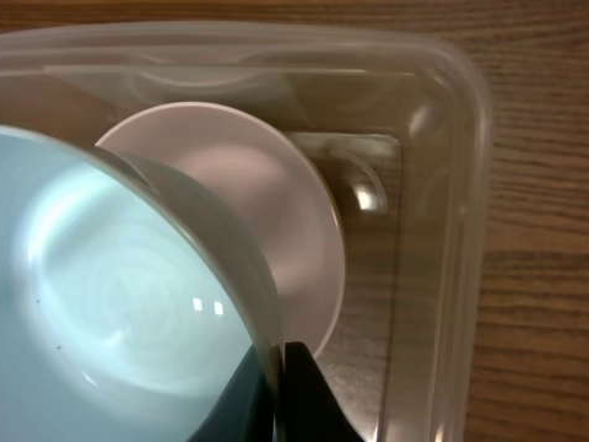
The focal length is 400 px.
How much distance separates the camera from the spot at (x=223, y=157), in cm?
16.3 cm.
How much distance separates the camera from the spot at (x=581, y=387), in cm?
18.4 cm.
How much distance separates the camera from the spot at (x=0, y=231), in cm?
11.3 cm.
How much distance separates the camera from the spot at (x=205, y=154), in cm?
16.3 cm.
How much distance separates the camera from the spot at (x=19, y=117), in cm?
23.0 cm.
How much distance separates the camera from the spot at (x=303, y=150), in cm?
19.7 cm.
